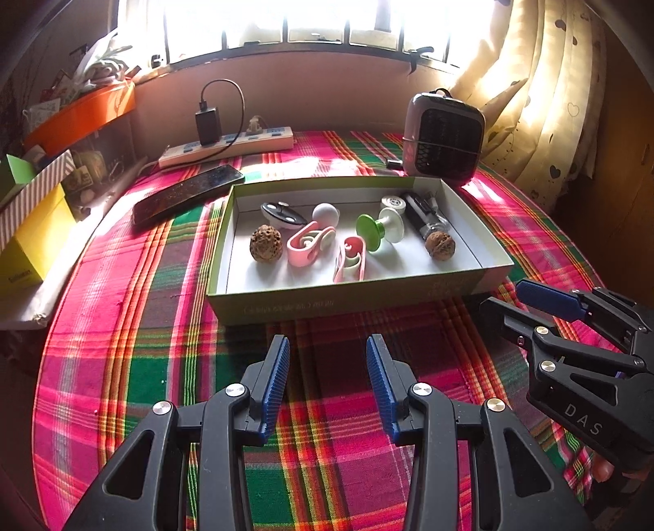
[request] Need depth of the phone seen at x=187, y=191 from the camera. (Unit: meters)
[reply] 0.280 m
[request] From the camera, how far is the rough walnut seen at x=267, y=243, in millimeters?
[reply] 190 mm
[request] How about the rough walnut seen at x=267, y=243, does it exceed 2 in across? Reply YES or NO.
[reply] NO
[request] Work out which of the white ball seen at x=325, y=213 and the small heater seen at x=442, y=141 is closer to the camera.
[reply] the white ball
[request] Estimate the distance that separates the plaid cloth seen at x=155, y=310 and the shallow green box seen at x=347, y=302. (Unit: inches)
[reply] 6.2 in
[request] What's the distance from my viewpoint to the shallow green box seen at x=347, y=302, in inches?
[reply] 6.5 in
